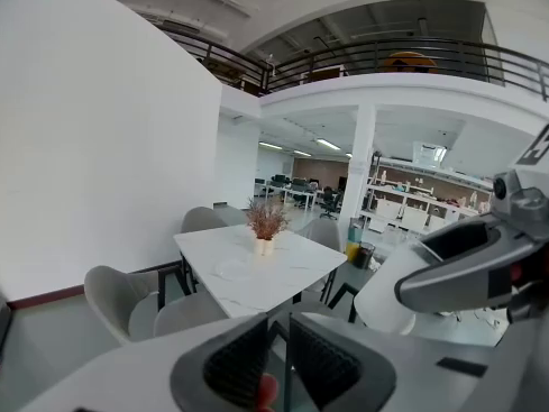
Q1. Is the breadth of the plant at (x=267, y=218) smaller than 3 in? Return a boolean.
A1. False

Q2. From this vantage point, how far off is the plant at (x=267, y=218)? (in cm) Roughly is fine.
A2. Approx. 72 cm.

